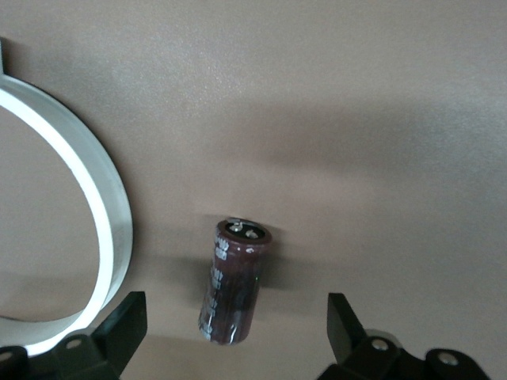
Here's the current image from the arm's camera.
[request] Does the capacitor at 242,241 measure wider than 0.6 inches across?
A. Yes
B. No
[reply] A
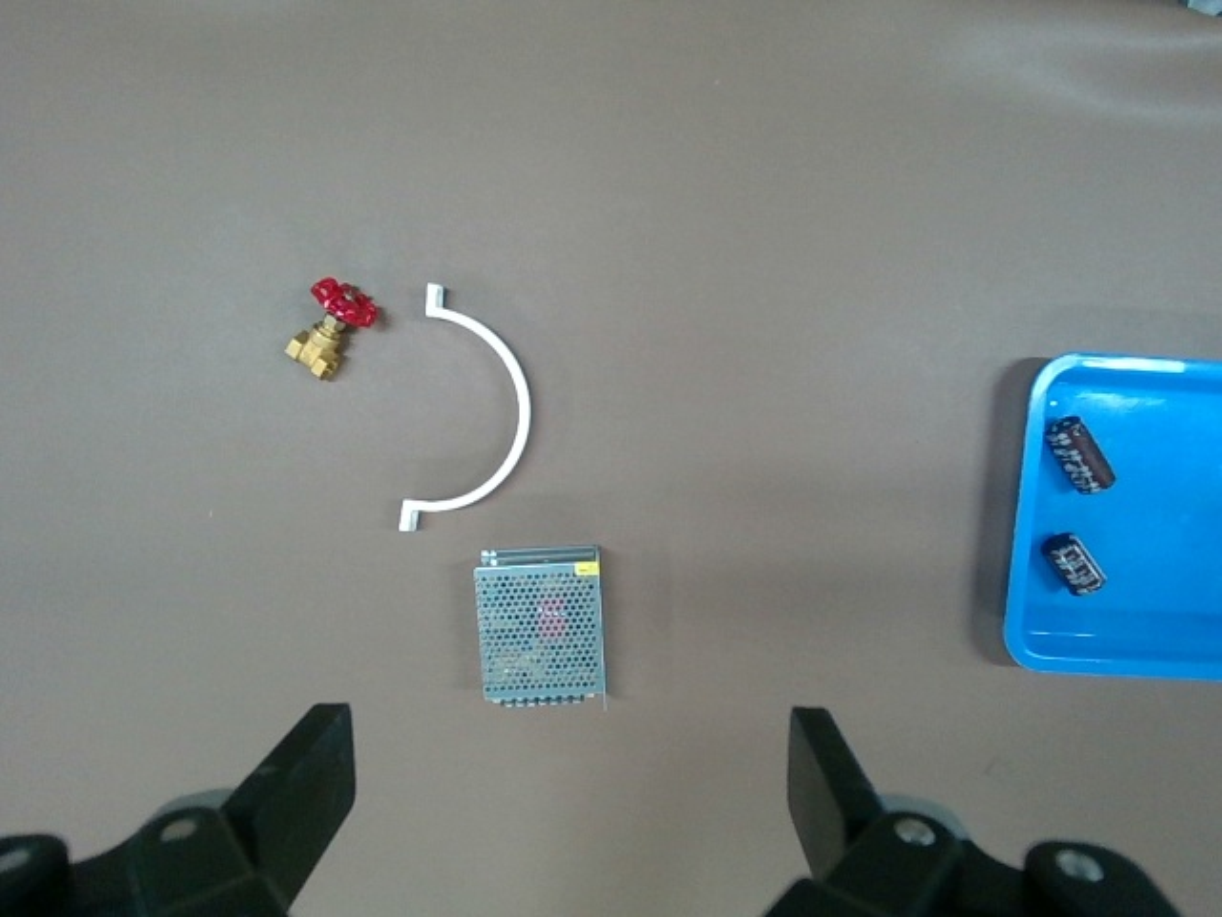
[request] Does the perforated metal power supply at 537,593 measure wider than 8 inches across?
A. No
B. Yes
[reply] A
